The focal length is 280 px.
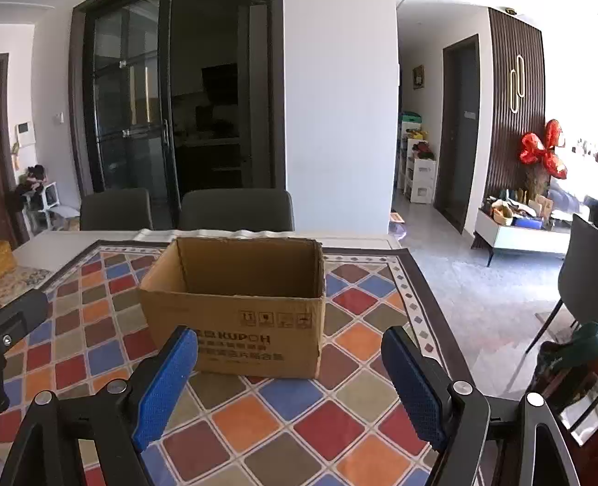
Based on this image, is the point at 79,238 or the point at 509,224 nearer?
the point at 79,238

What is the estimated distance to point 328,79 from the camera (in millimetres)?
1275

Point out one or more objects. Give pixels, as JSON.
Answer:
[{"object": "dark chair", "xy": [590, 273]}]

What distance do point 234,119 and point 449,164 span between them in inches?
104.75

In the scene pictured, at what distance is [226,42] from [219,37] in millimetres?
68

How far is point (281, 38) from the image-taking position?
3.882 feet

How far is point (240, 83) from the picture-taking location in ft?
4.98

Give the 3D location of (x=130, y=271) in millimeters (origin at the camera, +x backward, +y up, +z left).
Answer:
(-618, -69, 417)

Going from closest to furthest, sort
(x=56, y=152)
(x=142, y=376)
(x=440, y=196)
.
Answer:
(x=142, y=376), (x=56, y=152), (x=440, y=196)

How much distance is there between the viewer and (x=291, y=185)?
1.53 m

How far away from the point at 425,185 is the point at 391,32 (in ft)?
8.45

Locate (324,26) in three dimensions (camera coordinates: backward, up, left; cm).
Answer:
(-114.3, 111.0, -14.1)

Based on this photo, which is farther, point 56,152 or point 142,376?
point 56,152

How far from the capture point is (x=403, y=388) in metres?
0.09

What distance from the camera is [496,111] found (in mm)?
1809

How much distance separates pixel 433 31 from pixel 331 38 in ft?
8.36

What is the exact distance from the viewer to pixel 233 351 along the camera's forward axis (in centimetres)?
33.9

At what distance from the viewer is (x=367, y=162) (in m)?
1.46
